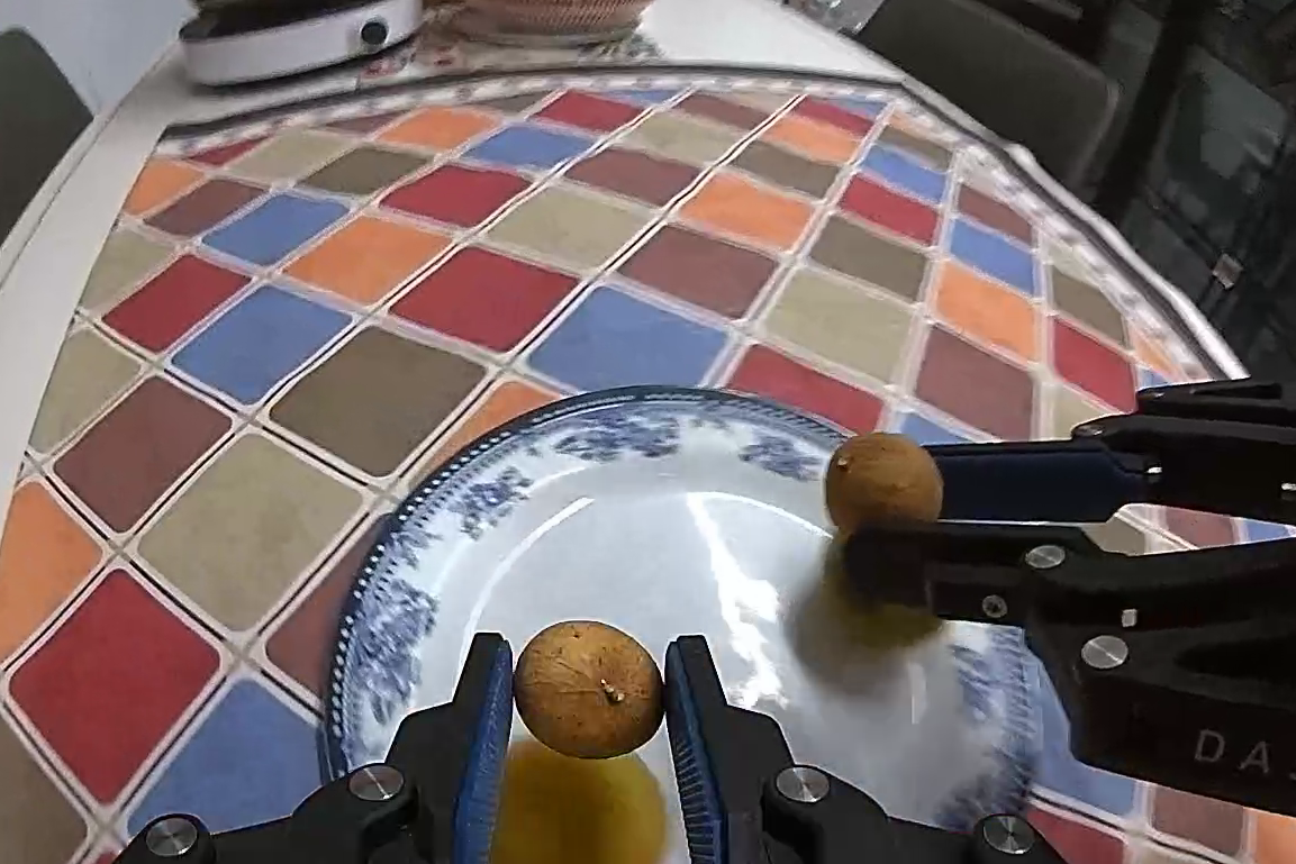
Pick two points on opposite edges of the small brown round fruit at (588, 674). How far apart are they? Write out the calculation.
Real size ≈ 2.6 cm
Opposite edges: (588, 620), (588, 760)
Size in pixels = 760 - 620 = 140 px
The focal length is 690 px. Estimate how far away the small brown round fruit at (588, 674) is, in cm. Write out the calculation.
Depth = focal length × real size / size in pixels = 690 × 2.6 / 140 = 12.8 cm
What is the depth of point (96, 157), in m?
0.441
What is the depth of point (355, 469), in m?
0.248
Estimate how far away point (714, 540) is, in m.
0.230
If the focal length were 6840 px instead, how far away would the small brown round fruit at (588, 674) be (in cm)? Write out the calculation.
Depth = focal length × real size / size in pixels = 6840 × 2.6 / 140 = 127.0 cm
